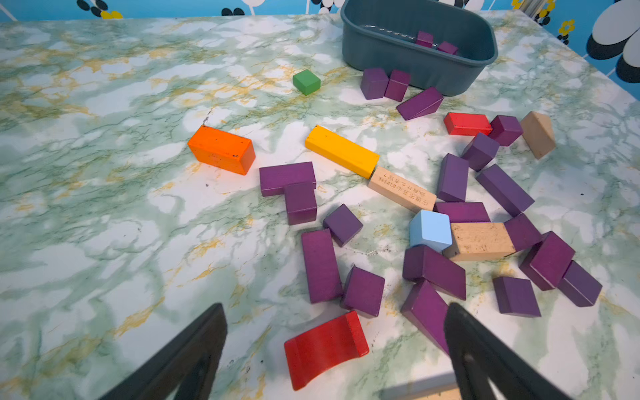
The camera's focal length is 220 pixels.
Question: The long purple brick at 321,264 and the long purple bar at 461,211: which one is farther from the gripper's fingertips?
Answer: the long purple bar

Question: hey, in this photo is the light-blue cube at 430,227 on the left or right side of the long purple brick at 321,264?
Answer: right

